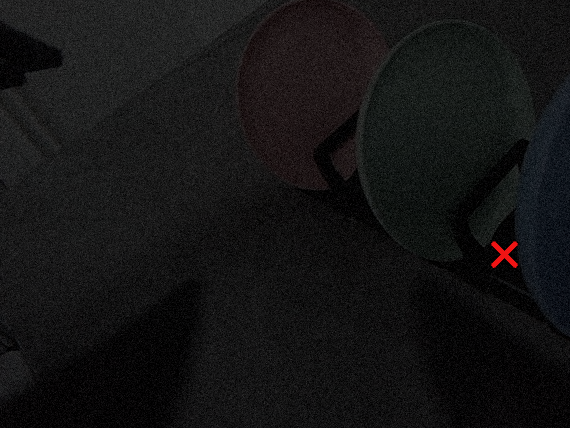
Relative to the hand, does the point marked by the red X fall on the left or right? right
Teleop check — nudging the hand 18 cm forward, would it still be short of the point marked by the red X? Yep
